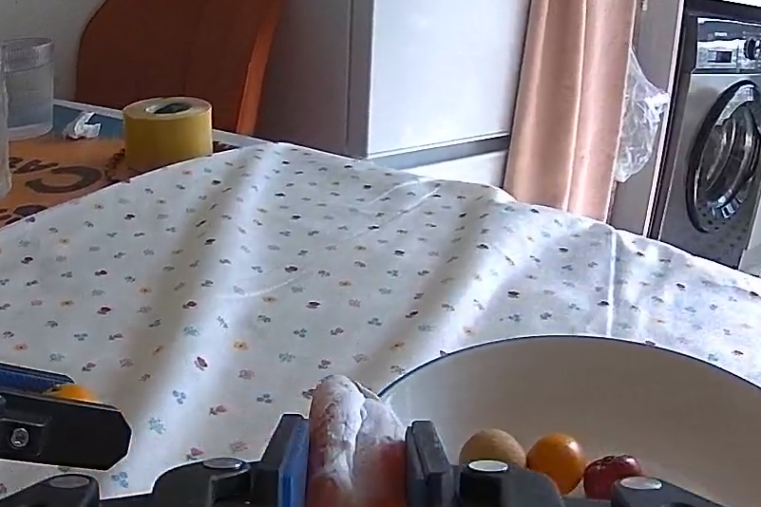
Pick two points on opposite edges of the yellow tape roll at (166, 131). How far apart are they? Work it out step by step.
Actual span ~ 7.9 cm
Edges: (123, 136), (212, 131)
Span in the image = sqrt((212 - 123)**2 + (136 - 131)**2) = 89 px
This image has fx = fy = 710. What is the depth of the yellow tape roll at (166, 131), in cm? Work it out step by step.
Distance = focal length * actual span / span in the image = 710 * 7.9 / 89 = 63.0 cm
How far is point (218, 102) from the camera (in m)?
1.15
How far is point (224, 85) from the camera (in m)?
1.14
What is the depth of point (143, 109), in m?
0.61
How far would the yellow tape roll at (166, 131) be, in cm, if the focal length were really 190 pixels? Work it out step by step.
Distance = focal length * actual span / span in the image = 190 * 7.9 / 89 = 16.9 cm
